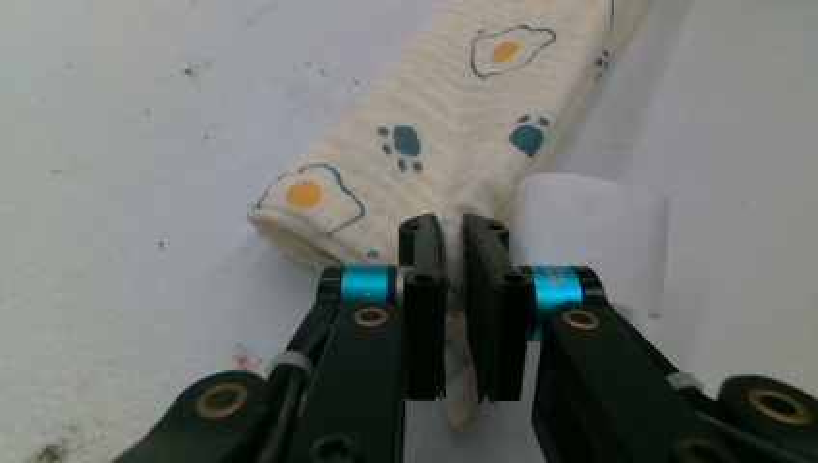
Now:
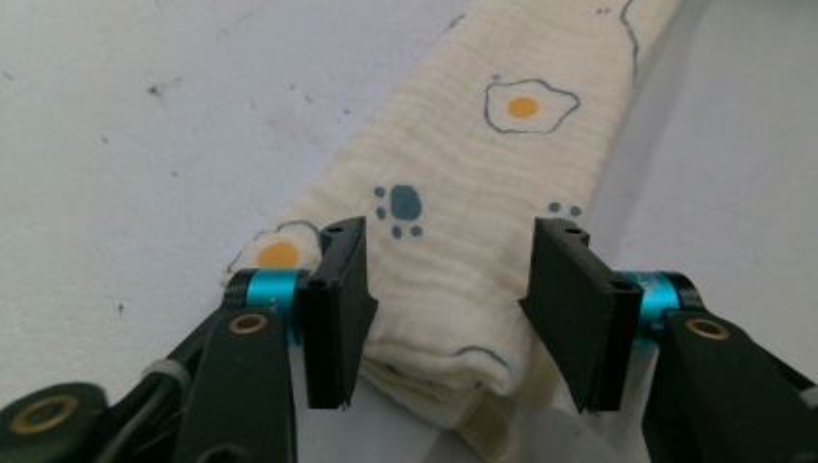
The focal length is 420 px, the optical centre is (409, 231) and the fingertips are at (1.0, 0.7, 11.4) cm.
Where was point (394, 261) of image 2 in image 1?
[405, 190]
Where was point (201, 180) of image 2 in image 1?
[229, 142]
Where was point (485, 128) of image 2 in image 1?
[470, 77]
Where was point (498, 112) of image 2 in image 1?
[482, 61]
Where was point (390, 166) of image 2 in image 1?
[390, 112]
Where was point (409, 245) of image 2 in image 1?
[414, 178]
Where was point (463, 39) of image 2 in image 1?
[450, 5]
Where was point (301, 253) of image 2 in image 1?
[324, 189]
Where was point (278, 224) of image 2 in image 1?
[299, 167]
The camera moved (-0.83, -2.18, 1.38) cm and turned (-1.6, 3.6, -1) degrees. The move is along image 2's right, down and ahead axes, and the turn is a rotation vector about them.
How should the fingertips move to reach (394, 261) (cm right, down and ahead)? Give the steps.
Same point in image 1: (405, 190)
Lens distortion: small
Corrected for the turn = (405, 190) rotated by (1.6, -3.6, 1) degrees = (379, 178)
Shift in y = 178 - 261 = -83 px
Pixels from centre = 178 - 231 = -53 px
Depth = (focal length * move down - pixels from centre * move ahead) / shift = (420 * (-2.18) - (-53) * 1.38) / (-83) = (-915.6 - (-73.14)) / (-83) = -842.46 / (-83) = 10.2 cm
Right of the camera = (x - centre x) * depth / focal length = (394 - 409) * 10.2 / 420 = -0.4 cm
Down from the camera = (y - centre y) * depth / focal length = (261 - 231) * 10.2 / 420 = 0.7 cm
Offset = (right, down, depth) - fingertips = (-0.4, 0.7, 10.2) - (1.0, 0.7, 11.4) = (-1.4, 0.0, -1.2) cm
Between the fingers? yes
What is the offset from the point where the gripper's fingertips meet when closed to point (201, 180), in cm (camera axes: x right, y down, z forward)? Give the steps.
Same point in image 1: (229, 142)
Lens distortion: small
Corrected for the turn = (229, 142) rotated by (1.6, -3.6, 1) degrees = (197, 123)
Shift in y = 123 - 180 = -57 px
Pixels from centre = 123 - 231 = -108 px
Depth = (focal length * move down - pixels from centre * move ahead) / shift = (420 * (-2.18) - (-108) * 1.38) / (-57) = (-915.6 - (-149.04)) / (-57) = -766.56 / (-57) = 13.4 cm
Right of the camera = (x - centre x) * depth / focal length = (201 - 409) * 13.4 / 420 = -6.6 cm
Down from the camera = (y - centre y) * depth / focal length = (180 - 231) * 13.4 / 420 = -1.6 cm
Offset = (right, down, depth) - fingertips = (-6.6, -1.6, 13.4) - (1.0, 0.7, 11.4) = (-7.6, -2.3, 2.0) cm
Between the fingers? no
